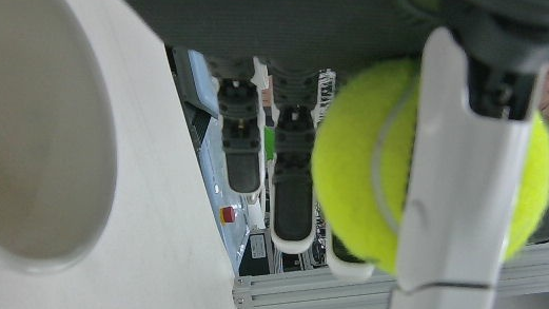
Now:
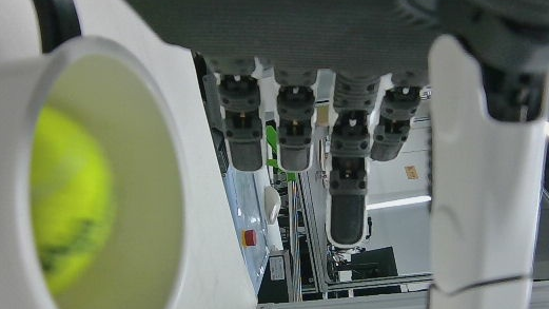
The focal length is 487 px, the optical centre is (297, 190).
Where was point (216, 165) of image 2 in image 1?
[189, 135]
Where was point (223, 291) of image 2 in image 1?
[199, 262]
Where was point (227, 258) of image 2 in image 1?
[202, 229]
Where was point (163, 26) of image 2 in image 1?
on the gripper
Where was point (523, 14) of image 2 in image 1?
on the gripper
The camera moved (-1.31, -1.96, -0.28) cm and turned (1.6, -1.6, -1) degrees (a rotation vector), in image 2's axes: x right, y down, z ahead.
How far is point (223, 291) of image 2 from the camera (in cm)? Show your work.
In image 1: (199, 262)
Lens distortion: small
Corrected for the turn = (199, 262) rotated by (-1.6, 1.6, 1) degrees = (211, 274)
Shift in y = 274 − 291 = -17 px
Pixels from centre = 274 − 190 = 84 px
Depth = (focal length × move down − pixels from centre × move ahead) / shift = (487 × (-1.96) − 84 × (-0.28)) / (-17) = (-954.52 − (-23.52)) / (-17) = -931 / (-17) = 54.8 cm
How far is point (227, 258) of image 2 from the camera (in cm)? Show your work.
In image 1: (202, 229)
Lens distortion: small
Corrected for the turn = (202, 229) rotated by (-1.6, 1.6, 1) degrees = (215, 241)
Shift in y = 241 − 258 = -17 px
Pixels from centre = 241 − 190 = 51 px
Depth = (focal length × move down − pixels from centre × move ahead) / shift = (487 × (-1.96) − 51 × (-0.28)) / (-17) = (-954.52 − (-14.28)) / (-17) = -940.24 / (-17) = 55.3 cm
